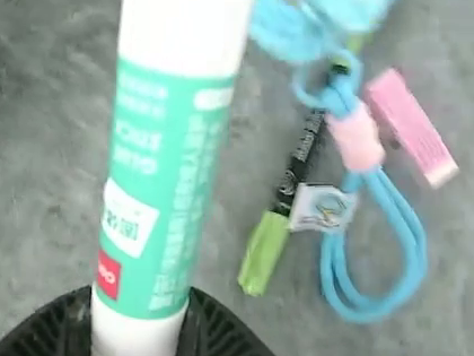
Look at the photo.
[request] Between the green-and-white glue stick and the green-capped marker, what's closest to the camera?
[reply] The green-and-white glue stick
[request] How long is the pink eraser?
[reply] 60 mm
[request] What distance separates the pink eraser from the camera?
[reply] 248 mm
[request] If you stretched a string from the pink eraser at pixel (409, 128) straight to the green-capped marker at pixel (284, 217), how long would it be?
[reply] 75 mm
